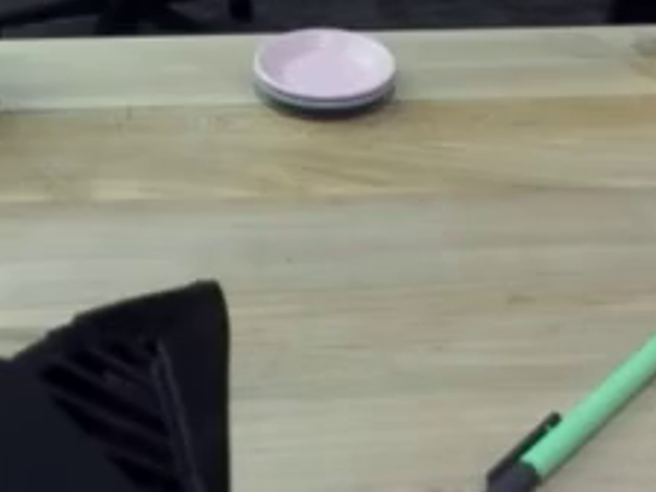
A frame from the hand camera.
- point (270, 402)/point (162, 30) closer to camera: point (270, 402)
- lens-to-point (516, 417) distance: 410 millimeters
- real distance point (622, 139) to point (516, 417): 219 millimeters
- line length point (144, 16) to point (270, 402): 2246 millimeters
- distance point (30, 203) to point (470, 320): 215 millimeters
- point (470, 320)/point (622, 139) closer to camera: point (470, 320)
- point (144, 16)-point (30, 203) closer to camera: point (30, 203)
